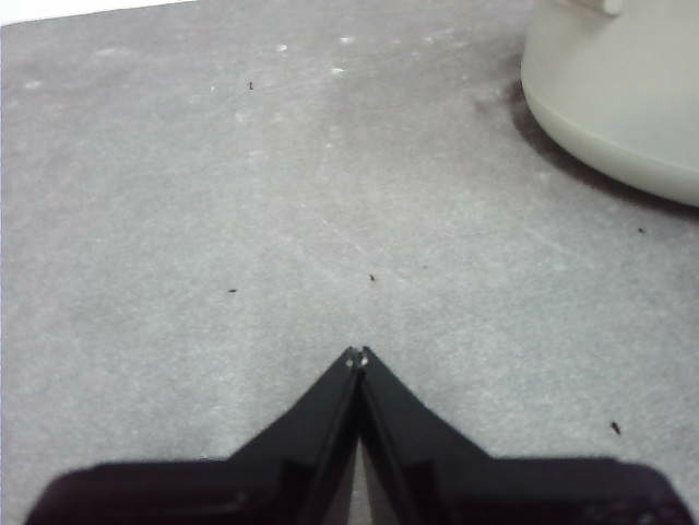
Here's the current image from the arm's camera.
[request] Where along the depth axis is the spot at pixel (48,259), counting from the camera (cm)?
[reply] Around 28.4 centimeters.
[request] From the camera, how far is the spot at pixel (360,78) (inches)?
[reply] That's 17.0 inches.
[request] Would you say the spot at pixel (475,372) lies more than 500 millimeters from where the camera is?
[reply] No.
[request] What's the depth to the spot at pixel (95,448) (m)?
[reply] Around 0.198 meters.
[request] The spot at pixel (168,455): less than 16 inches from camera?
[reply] Yes.
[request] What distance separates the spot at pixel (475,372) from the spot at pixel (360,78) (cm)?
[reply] I'd say 30.6 centimeters.
